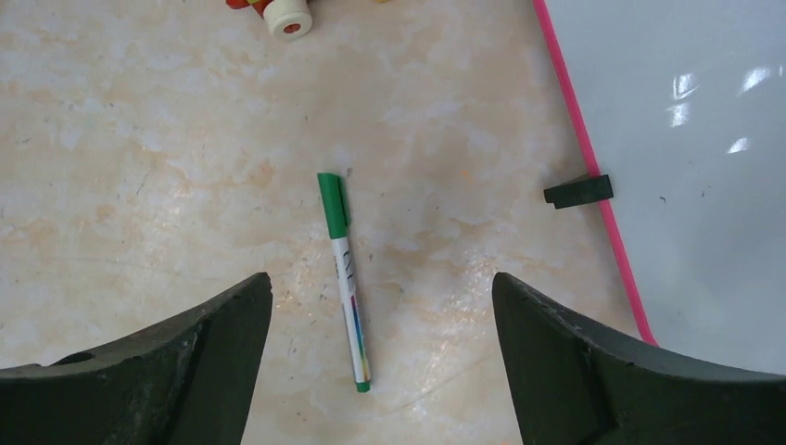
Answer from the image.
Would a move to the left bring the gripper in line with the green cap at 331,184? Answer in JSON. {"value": true}
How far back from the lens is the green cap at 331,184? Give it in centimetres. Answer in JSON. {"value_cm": 25.0}
